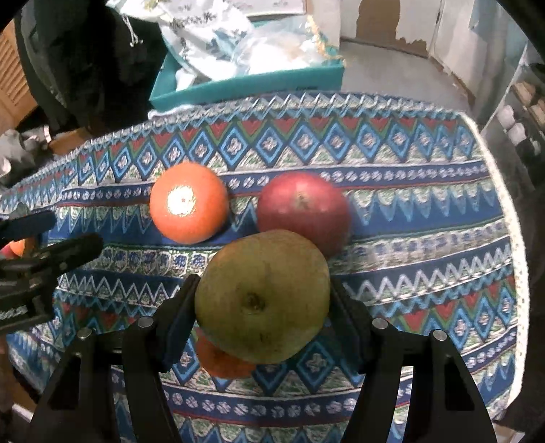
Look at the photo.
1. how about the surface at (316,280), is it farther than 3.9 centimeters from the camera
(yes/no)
Yes
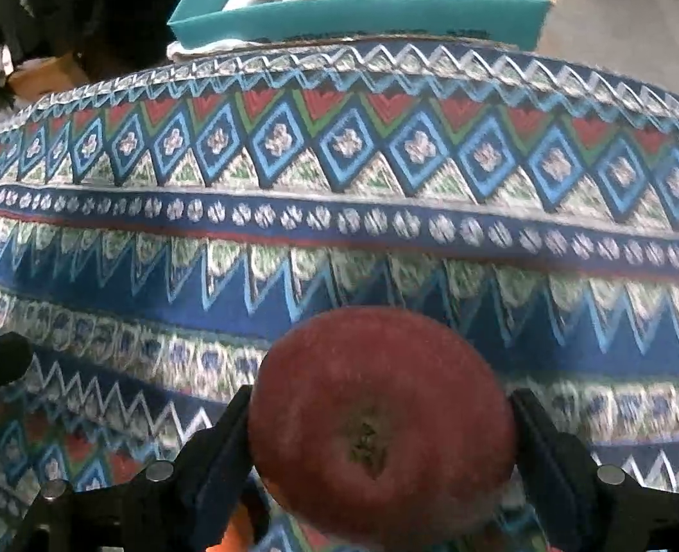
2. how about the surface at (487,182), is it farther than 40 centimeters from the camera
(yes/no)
No
